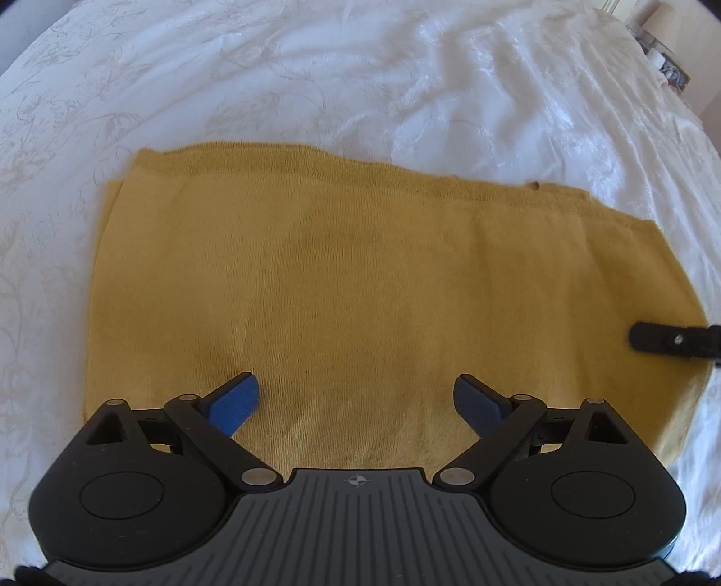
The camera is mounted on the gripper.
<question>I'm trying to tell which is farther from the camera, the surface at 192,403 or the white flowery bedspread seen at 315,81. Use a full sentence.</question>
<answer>Comparing the surface at 192,403 with the white flowery bedspread seen at 315,81, the object at greater depth is the white flowery bedspread seen at 315,81.</answer>
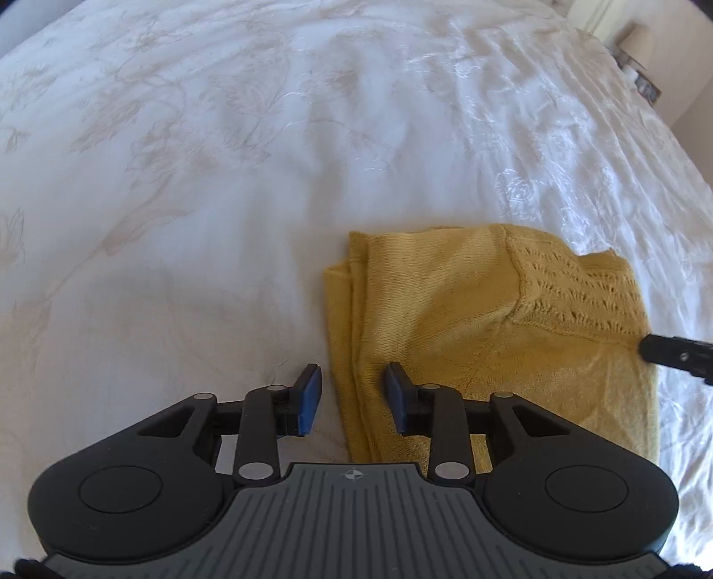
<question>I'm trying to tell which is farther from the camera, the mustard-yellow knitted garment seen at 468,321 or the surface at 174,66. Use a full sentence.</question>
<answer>Comparing the mustard-yellow knitted garment seen at 468,321 with the surface at 174,66, the object at greater depth is the surface at 174,66.</answer>
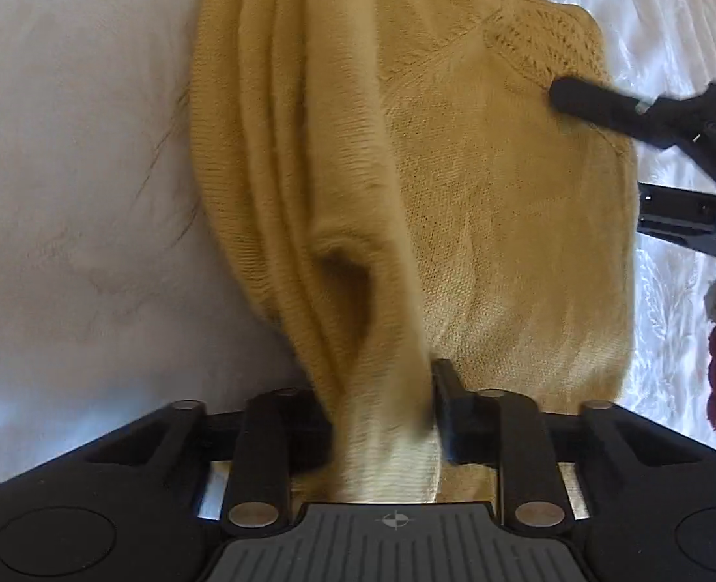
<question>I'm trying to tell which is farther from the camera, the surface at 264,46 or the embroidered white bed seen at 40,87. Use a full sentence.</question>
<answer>Comparing the surface at 264,46 with the embroidered white bed seen at 40,87, the object at greater depth is the surface at 264,46.</answer>
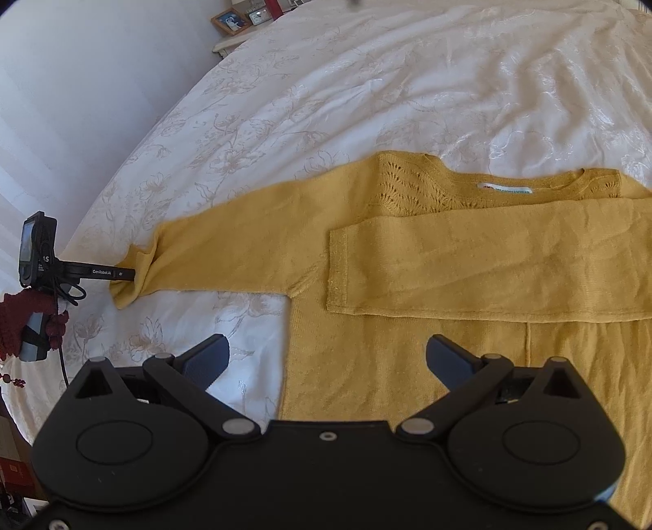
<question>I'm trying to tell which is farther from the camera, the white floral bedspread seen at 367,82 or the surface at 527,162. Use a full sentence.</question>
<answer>Comparing the white floral bedspread seen at 367,82 with the surface at 527,162, the object at greater depth is the white floral bedspread seen at 367,82.</answer>
